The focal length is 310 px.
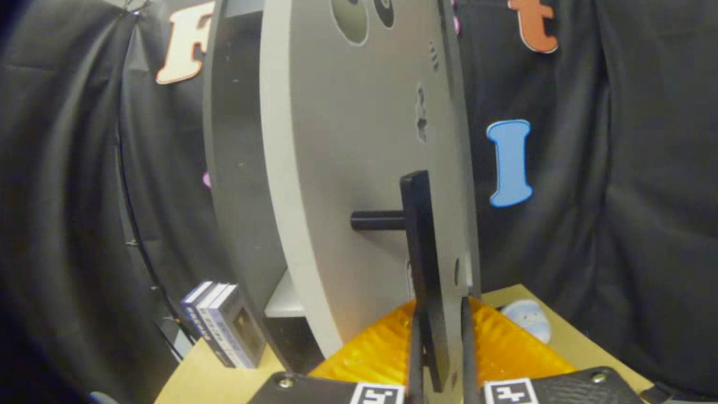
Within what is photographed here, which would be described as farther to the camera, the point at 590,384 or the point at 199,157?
the point at 199,157

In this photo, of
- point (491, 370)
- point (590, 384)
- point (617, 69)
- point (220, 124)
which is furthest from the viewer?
point (617, 69)

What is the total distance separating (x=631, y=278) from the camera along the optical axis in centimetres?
85.0

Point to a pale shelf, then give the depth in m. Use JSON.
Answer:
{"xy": [286, 298], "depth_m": 0.529}

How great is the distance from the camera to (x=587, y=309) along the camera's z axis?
42.99 inches

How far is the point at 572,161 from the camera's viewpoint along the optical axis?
0.899 metres

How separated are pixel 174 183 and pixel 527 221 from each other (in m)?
1.213

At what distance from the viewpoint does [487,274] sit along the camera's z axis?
3.545ft

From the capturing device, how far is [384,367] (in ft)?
0.300

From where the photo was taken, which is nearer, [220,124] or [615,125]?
[220,124]

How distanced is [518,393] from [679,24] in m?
1.207

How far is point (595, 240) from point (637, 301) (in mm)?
368

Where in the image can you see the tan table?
(199, 395)

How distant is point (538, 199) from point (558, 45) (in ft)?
2.226

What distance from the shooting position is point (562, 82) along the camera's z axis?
2.805 ft

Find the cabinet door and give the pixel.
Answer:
(341, 139)

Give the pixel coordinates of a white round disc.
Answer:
[526, 320]

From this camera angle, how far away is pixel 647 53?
0.593 m

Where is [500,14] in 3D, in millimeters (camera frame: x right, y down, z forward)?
(446, -753, 812)

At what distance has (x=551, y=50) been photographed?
82.1 centimetres

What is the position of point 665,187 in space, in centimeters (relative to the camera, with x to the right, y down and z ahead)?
(99.7, -3.4, 65.8)
